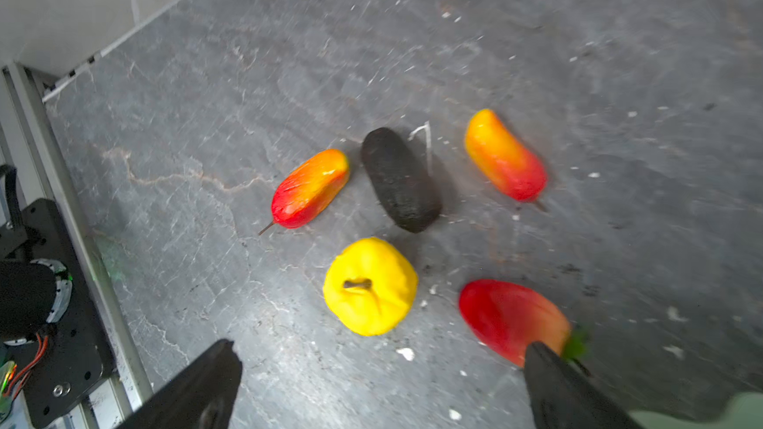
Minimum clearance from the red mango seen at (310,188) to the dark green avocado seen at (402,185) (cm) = 1.4
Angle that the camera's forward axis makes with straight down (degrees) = 15
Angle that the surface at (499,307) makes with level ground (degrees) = 27
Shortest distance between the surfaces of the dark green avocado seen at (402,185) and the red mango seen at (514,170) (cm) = 4.2
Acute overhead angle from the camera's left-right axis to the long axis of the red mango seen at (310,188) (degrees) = 41
